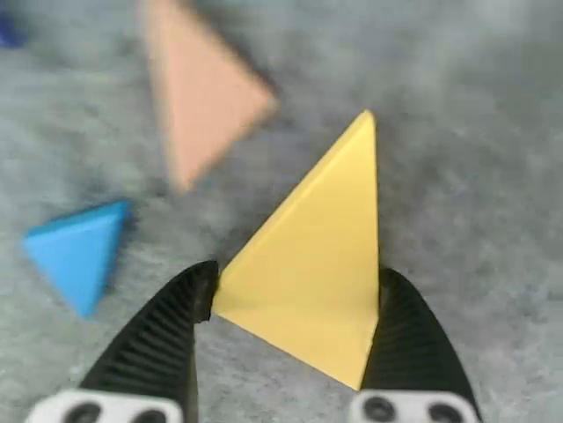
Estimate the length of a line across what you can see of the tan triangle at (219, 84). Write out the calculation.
Real size ~ 2.6 cm
Edge pixels: (155, 96), (260, 77)
Size in pixels = sqrt((260 - 155)**2 + (96 - 77)**2) = 107 px
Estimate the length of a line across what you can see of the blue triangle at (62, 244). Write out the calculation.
Real size ~ 2.5 cm
Edge pixels: (27, 234), (112, 260)
Size in pixels = sqrt((112 - 27)**2 + (260 - 234)**2) = 89 px
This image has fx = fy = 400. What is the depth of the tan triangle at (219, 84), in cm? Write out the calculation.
Distance from the camera = focal length * real size / size in pixels = 400 * 2.6 / 107 = 9.7 cm
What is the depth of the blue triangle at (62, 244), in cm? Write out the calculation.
Distance from the camera = focal length * real size / size in pixels = 400 * 2.5 / 89 = 11.2 cm
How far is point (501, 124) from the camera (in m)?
0.09
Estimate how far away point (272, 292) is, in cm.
11.6
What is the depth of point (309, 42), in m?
0.09
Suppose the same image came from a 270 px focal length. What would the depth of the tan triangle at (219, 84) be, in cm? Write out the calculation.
Distance from the camera = focal length * real size / size in pixels = 270 * 2.6 / 107 = 6.6 cm
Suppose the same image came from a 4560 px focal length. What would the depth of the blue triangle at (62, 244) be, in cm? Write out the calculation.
Distance from the camera = focal length * real size / size in pixels = 4560 * 2.5 / 89 = 128.1 cm
